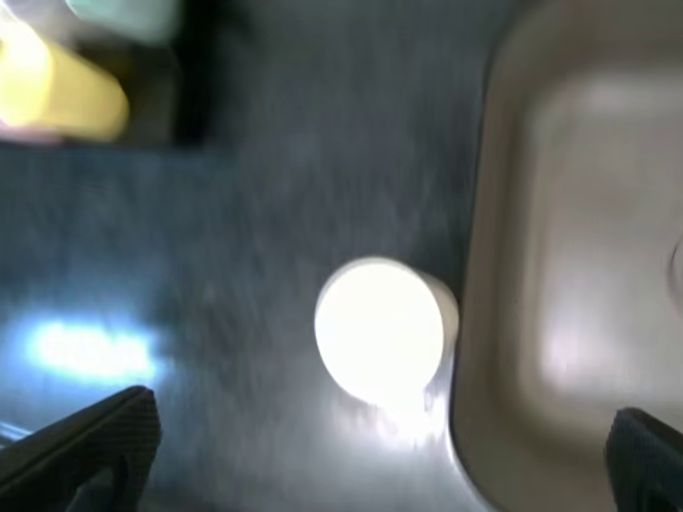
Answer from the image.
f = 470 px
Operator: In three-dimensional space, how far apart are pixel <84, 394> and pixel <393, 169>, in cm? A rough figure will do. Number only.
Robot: 38
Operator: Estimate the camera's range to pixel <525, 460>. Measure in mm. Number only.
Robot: 383
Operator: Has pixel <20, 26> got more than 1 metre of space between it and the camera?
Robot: No.
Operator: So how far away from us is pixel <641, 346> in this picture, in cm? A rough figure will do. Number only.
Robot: 42
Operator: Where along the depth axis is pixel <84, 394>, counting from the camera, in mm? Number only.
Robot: 487
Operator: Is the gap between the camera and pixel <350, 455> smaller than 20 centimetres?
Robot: No.
